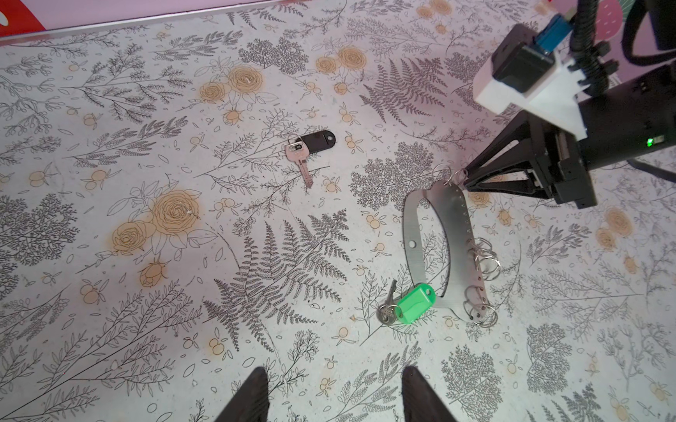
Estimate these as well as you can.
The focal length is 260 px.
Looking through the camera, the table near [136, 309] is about 211 mm away.
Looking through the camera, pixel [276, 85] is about 331 mm away.
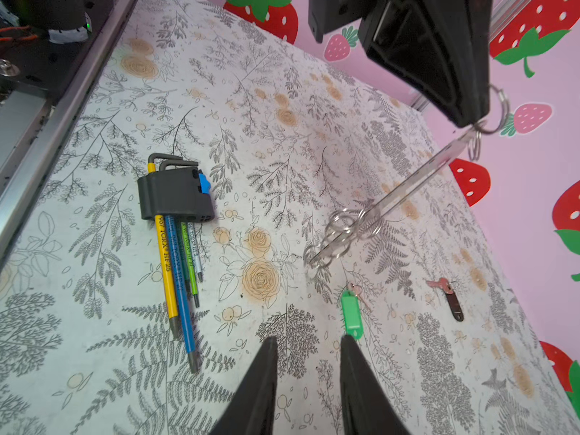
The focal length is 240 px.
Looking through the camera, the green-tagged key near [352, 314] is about 272 mm away.
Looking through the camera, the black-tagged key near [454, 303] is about 358 mm away.
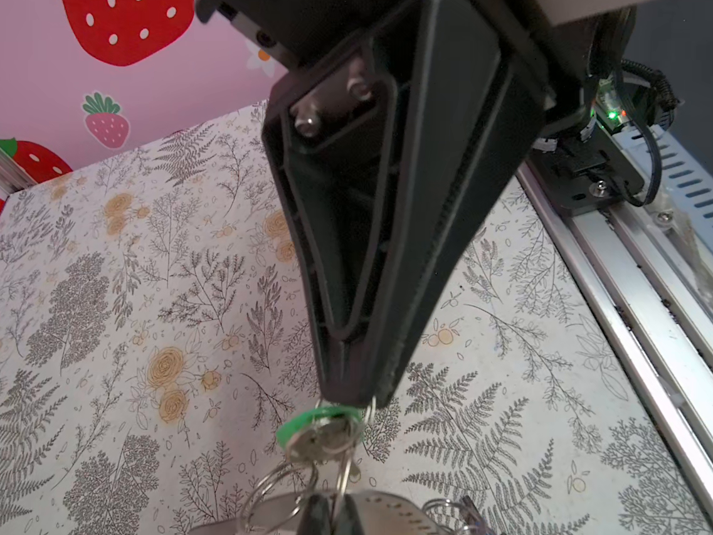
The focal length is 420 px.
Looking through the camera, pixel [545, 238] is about 375 mm away.
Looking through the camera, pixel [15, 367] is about 441 mm away.
